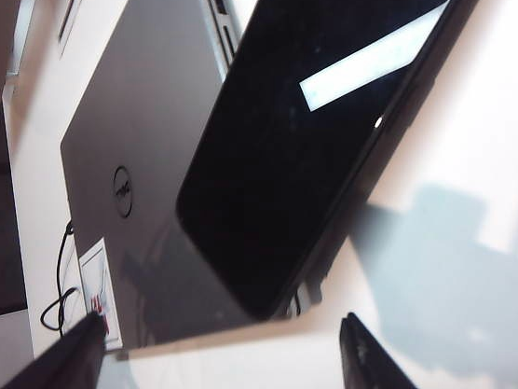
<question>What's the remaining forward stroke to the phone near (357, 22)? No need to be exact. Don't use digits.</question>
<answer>Nine centimetres</answer>
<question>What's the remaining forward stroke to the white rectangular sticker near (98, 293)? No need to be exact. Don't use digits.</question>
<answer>Twenty-one centimetres</answer>
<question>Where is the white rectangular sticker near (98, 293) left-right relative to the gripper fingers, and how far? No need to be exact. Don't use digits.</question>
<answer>Left fifteen centimetres</answer>
